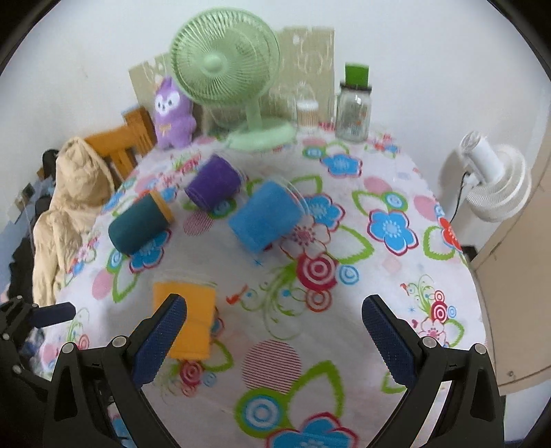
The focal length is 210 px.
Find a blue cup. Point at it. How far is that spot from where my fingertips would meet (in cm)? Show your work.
Where the fingertips would meet: pixel (275, 294), depth ≈ 12.9 cm
Blue cup: pixel (272, 210), depth ≈ 23.6 cm
Ahead = object depth − fingertip depth = 23.6 − 12.9 = 10.7 cm
Right of the fingertips ≈ -0.3 cm
Down from the fingertips ≈ -6.4 cm
Total distance = √(ahead² + right² + down²) = √(10.7² + (-0.3)² + (-6.4)²) = 12.5 cm
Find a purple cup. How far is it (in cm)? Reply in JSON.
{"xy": [217, 181], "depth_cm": 29.9}
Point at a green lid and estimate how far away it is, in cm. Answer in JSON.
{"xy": [356, 73], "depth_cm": 31.5}
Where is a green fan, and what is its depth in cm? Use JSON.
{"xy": [211, 61], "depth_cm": 25.4}
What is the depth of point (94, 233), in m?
0.34
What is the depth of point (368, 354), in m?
0.17
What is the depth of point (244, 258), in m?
0.27
